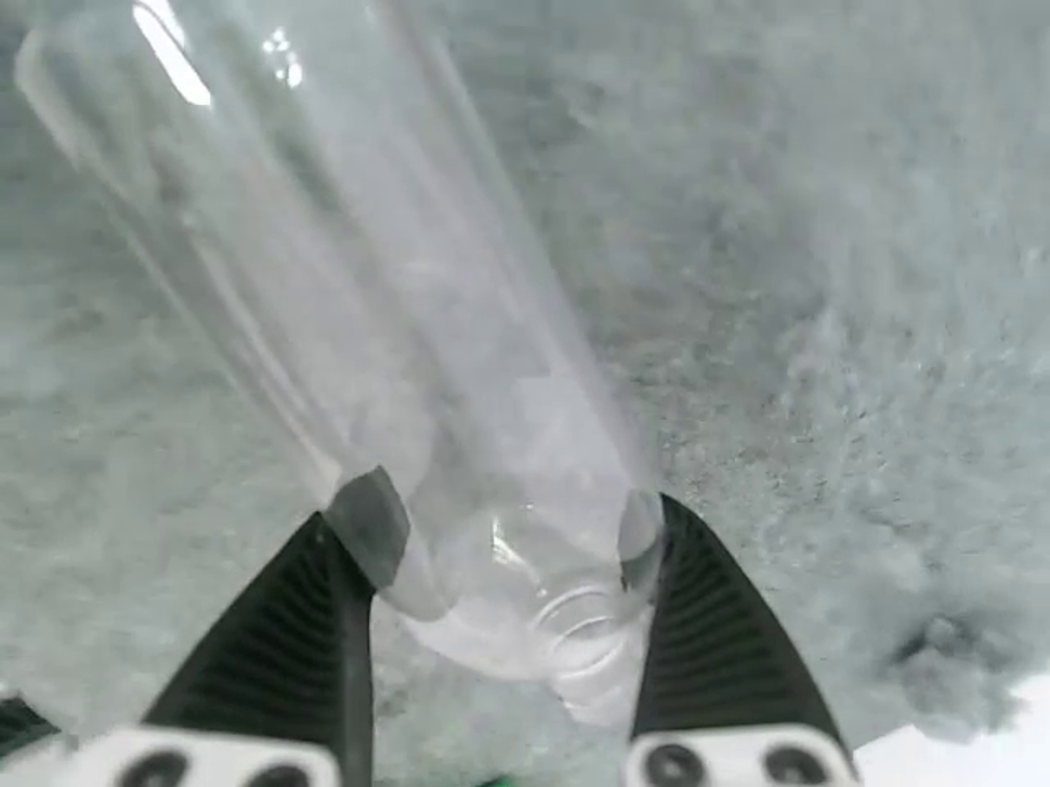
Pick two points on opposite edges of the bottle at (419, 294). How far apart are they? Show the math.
Actual size: about 9.2 cm
Edge pixels: (261, 409), (525, 219)
Apparent size = sqrt((525 - 261)^2 + (409 - 219)^2) = 325 px
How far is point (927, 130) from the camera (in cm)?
22.6
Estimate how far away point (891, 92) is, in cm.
21.7
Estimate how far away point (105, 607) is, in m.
0.234
